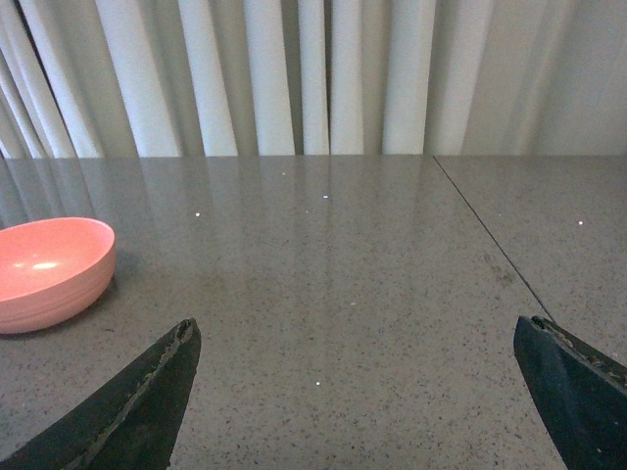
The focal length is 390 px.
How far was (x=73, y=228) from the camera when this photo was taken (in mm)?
386

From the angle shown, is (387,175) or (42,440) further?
(387,175)

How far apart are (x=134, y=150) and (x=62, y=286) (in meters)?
0.529

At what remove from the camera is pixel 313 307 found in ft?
1.142

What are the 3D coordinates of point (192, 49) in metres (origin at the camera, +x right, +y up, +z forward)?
(-0.200, 0.314, 0.637)

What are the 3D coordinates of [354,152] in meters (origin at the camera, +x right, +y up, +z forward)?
(0.076, 0.164, 0.733)

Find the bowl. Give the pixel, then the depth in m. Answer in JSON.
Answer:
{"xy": [48, 268], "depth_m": 0.384}

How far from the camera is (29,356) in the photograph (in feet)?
0.995

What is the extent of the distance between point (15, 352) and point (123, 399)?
12.56 inches

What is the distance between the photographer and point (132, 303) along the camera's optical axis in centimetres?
35.8

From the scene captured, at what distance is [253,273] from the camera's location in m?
0.397

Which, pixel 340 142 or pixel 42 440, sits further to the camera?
pixel 340 142

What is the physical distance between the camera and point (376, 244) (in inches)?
17.33

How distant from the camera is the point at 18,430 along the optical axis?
25.0cm

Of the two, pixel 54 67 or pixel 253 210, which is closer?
pixel 253 210

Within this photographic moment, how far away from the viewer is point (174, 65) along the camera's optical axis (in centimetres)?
67.6

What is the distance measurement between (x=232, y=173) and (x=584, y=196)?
527mm

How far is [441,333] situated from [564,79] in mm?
614
